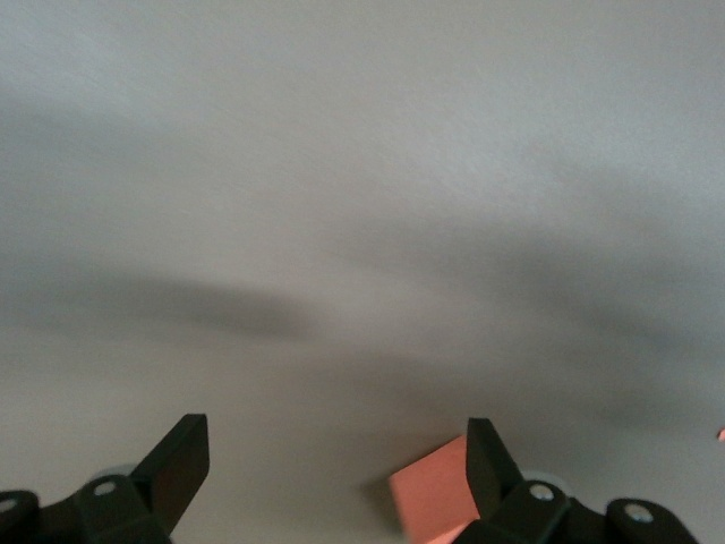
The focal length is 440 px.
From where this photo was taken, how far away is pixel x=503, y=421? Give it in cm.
30.0 cm
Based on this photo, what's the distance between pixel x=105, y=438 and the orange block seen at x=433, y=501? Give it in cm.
20.1 cm
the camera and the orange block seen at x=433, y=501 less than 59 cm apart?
yes
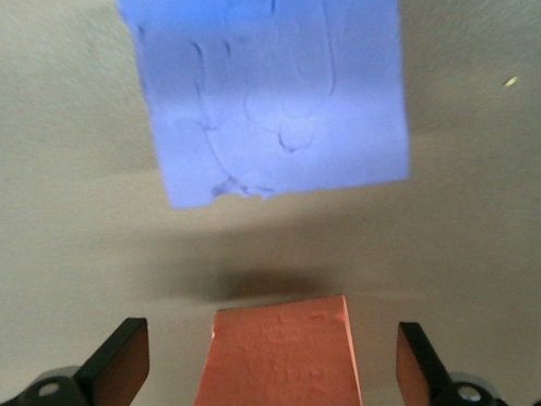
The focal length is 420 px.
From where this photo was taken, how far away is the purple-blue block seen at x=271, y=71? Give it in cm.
9.6 cm
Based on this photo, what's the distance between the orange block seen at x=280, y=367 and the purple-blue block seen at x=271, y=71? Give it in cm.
11.0 cm
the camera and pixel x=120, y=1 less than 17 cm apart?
yes
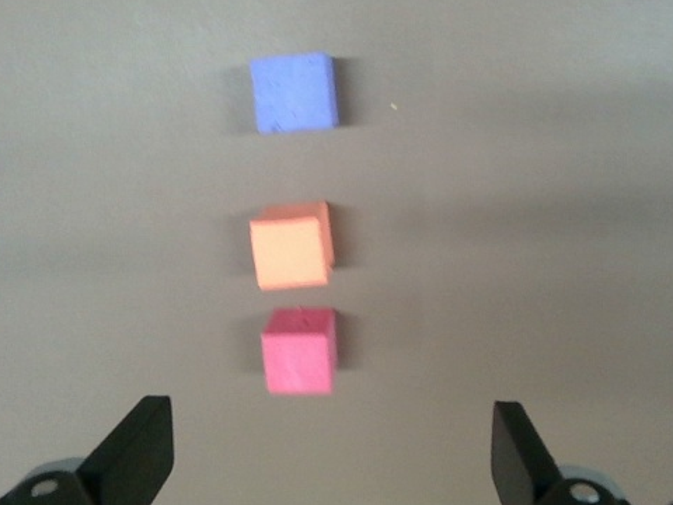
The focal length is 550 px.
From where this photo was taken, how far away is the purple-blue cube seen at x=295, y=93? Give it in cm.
43.3 cm
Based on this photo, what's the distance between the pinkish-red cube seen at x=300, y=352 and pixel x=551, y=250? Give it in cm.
25.6 cm
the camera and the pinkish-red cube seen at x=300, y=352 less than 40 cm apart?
no
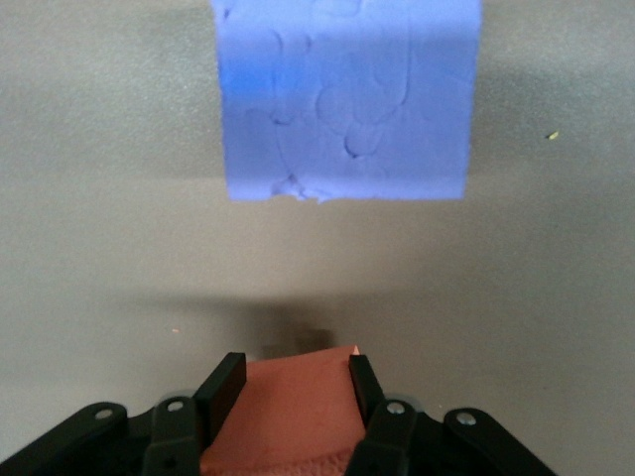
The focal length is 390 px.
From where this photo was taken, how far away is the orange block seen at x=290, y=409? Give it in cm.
13.8 cm
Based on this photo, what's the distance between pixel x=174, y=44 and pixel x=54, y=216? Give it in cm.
9.0 cm
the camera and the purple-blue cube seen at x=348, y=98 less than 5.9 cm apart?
no
